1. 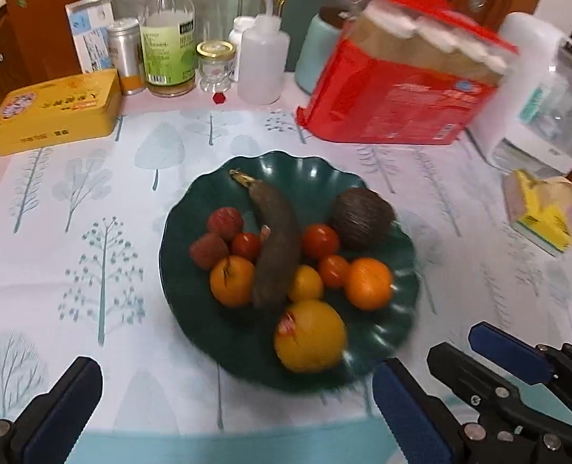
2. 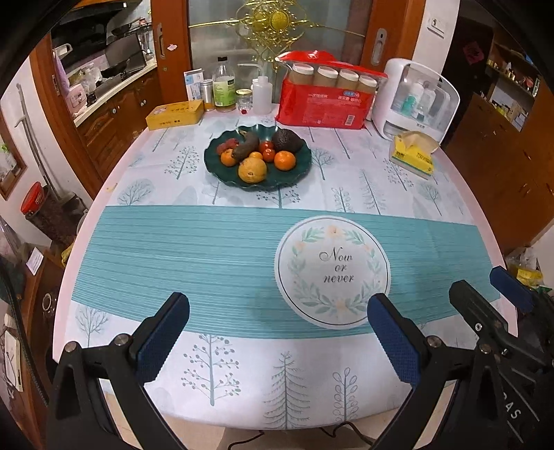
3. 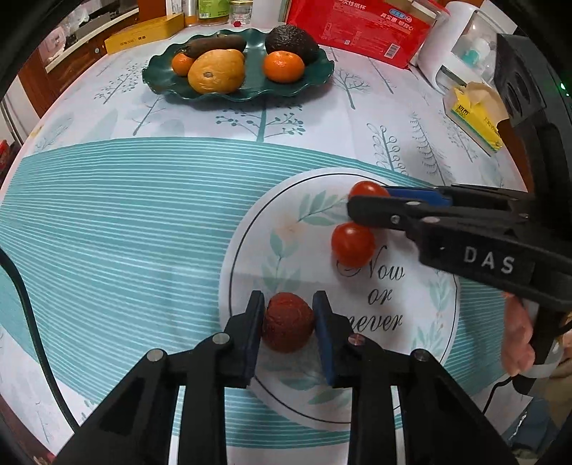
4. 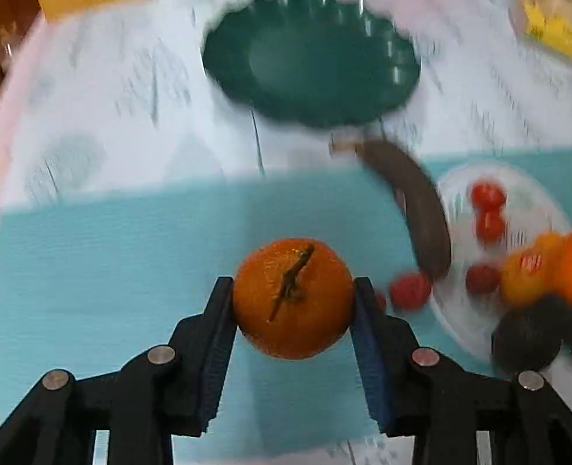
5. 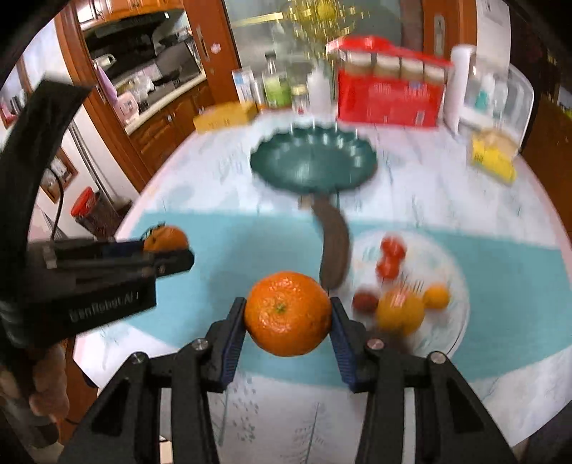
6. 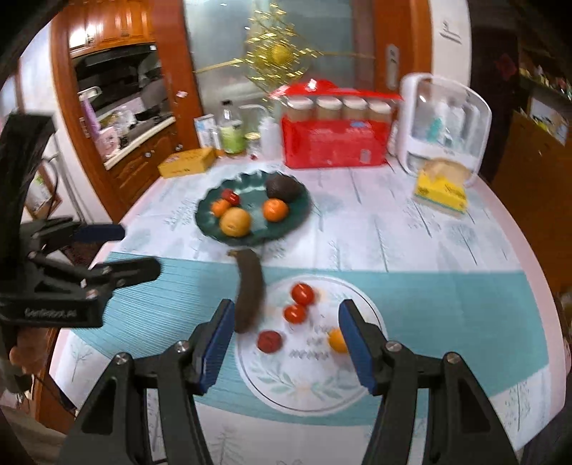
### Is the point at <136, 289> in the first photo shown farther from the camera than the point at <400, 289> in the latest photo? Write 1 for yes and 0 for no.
0

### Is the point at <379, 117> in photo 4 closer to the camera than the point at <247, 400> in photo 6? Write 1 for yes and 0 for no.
0

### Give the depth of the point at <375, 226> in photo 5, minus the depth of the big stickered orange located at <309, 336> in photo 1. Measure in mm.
79 millimetres.

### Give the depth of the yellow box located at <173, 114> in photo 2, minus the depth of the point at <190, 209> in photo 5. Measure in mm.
151 millimetres.

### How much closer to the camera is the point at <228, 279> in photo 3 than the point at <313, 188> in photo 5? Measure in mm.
200 millimetres.

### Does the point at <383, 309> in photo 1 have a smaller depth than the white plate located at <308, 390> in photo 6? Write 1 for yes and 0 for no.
0

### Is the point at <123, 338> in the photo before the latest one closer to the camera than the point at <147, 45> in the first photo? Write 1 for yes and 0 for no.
1

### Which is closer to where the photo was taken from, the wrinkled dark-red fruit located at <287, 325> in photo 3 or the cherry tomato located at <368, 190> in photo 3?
The wrinkled dark-red fruit.

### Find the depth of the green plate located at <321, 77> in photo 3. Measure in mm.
Approx. 198 millimetres.

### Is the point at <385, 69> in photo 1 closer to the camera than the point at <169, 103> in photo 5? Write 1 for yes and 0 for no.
1

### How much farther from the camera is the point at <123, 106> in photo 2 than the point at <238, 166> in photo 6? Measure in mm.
492 millimetres.

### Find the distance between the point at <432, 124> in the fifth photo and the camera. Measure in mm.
Approx. 426 millimetres.

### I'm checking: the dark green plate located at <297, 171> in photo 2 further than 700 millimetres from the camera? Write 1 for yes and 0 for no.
0

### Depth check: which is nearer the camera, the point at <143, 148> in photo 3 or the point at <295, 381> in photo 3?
The point at <295, 381> in photo 3.

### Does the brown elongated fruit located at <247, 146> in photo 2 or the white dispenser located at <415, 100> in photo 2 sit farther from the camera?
The white dispenser.

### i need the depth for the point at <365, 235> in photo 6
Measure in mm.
Approx. 384 millimetres.

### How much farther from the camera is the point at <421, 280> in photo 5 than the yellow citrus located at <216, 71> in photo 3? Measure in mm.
94 millimetres.

